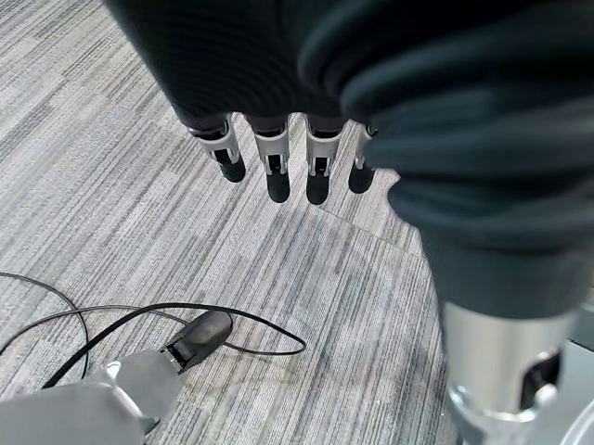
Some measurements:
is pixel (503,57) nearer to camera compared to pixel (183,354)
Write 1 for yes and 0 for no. 1
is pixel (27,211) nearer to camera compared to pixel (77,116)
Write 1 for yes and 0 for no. 1
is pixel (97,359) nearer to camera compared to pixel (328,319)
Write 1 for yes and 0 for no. 1
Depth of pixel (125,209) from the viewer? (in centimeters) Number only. 51
